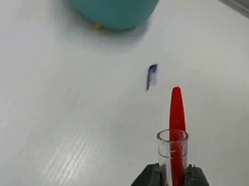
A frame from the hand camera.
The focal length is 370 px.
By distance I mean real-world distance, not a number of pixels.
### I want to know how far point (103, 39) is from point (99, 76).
Approx. 7 centimetres

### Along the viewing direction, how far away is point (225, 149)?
Approx. 54 centimetres

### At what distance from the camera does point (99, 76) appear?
Approx. 55 centimetres

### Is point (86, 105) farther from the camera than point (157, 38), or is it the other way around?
Point (157, 38)

